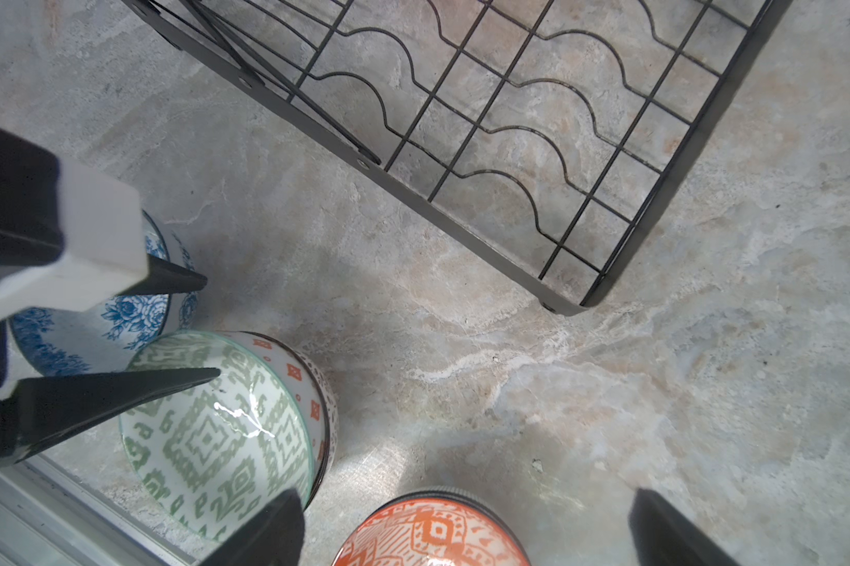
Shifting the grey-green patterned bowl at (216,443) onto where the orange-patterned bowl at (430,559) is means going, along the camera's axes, 14 cm to the right, 3 cm down and 6 cm back.
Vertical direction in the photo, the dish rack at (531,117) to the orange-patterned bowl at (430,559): down.
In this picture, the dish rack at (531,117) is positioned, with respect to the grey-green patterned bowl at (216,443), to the right.
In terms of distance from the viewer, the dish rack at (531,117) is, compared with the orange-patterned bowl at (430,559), farther.
